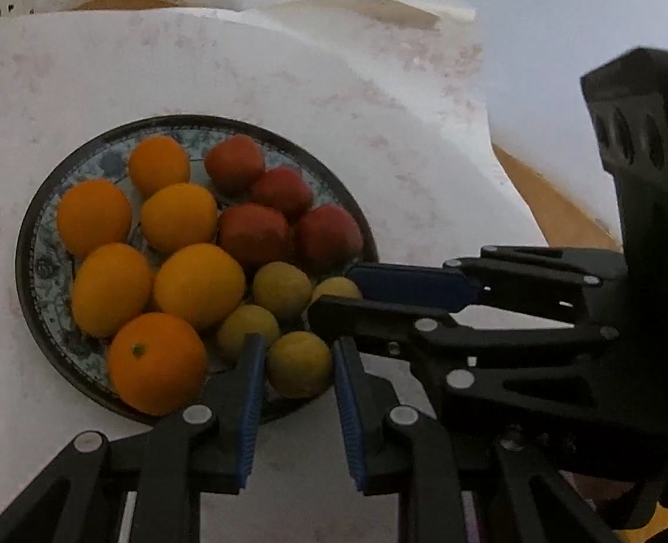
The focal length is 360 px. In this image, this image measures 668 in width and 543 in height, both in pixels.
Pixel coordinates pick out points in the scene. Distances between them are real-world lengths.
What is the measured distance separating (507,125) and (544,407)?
0.388 metres

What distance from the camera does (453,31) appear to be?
289 mm

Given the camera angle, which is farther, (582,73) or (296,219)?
(582,73)

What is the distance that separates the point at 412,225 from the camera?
0.793 ft

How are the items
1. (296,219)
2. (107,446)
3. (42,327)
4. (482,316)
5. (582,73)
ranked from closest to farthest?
(107,446) < (42,327) < (296,219) < (482,316) < (582,73)

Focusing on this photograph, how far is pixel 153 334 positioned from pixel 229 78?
0.239 metres

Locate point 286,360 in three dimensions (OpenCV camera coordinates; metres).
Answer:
(-0.015, 0.029, 0.113)

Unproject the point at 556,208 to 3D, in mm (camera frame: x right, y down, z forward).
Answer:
(268, -70, 367)

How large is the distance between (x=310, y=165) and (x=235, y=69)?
0.145m

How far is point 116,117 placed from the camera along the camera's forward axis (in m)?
0.195

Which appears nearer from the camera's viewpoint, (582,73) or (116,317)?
(116,317)

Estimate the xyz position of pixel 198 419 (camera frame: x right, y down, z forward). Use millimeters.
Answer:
(-31, 35, 74)

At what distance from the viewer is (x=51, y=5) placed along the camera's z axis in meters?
0.222

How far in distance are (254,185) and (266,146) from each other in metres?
0.047

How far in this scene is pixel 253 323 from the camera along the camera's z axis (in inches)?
5.32

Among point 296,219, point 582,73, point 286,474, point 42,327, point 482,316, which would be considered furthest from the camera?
point 582,73

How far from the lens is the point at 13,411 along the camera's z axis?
0.095 metres

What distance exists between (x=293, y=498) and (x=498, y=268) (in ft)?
0.421

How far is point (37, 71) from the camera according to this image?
172mm

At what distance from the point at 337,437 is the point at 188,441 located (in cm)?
9.6

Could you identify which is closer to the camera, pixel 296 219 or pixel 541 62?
pixel 296 219

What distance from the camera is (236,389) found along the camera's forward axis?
8.8 cm

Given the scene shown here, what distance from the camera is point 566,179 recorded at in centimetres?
38.6
